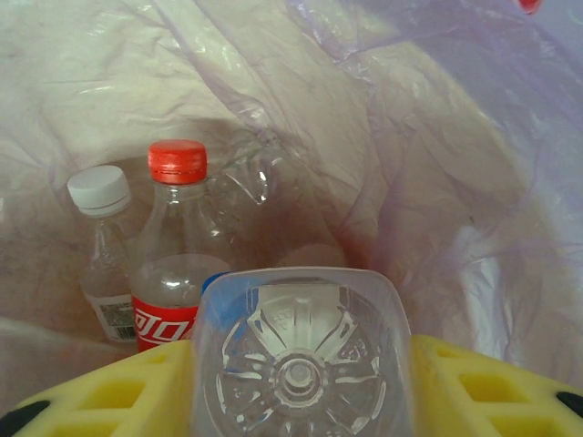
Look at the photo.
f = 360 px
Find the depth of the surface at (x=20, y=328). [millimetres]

217

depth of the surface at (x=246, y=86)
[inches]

7

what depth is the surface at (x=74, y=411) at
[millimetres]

63

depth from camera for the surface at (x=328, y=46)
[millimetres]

128

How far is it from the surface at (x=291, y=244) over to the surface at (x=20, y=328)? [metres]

0.18

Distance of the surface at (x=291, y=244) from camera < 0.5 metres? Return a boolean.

True

